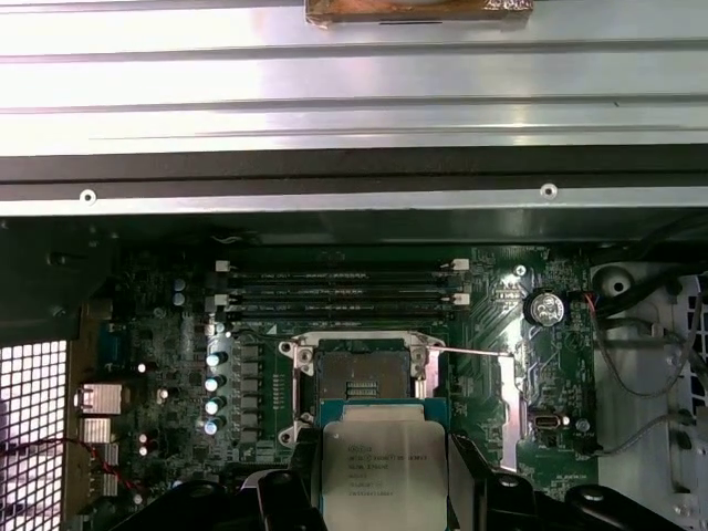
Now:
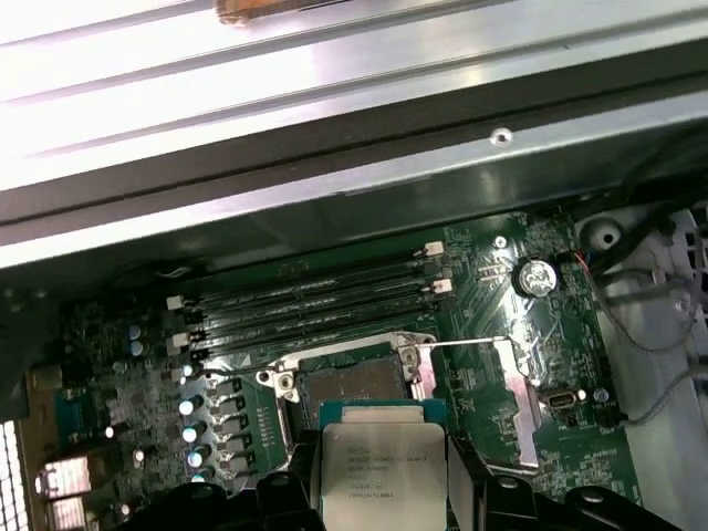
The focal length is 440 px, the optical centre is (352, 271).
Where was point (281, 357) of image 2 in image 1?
[304, 333]
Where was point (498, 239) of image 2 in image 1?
[519, 267]
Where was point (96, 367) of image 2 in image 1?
[139, 309]
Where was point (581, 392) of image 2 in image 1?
[565, 418]
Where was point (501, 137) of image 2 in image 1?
[548, 191]
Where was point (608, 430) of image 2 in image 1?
[583, 457]
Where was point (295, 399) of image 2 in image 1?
[310, 373]
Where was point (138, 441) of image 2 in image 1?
[163, 382]
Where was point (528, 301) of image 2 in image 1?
[534, 328]
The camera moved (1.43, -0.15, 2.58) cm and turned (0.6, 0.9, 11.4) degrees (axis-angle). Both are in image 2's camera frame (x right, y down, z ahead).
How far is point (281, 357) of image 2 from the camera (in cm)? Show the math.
In image 1: (304, 333)
Lens distortion: small
Corrected for the turn = (304, 333) rotated by (-0.6, -0.9, -11.4) degrees = (311, 347)
Parallax in x = 311 - 281 = 30 px
Pixels from centre = 311 - 352 = -41 px
Depth = (focal length × move right - pixels from centre × move ahead) / parallax = (440 × 1.43 - (-41) × 2.58) / 30 = (629.2 - (-105.78)) / 30 = 734.98 / 30 = 24.5 cm
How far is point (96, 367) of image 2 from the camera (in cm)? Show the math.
In image 1: (139, 309)
Lens distortion: small
Corrected for the turn = (139, 309) rotated by (-0.6, -0.9, -11.4) degrees = (142, 356)
Parallax in x = 142 - 96 = 46 px
Pixels from centre = 142 - 352 = -210 px
Depth = (focal length × move right - pixels from centre × move ahead) / parallax = (440 × 1.43 - (-210) × 2.58) / 46 = (629.2 - (-541.8)) / 46 = 1171 / 46 = 25.5 cm
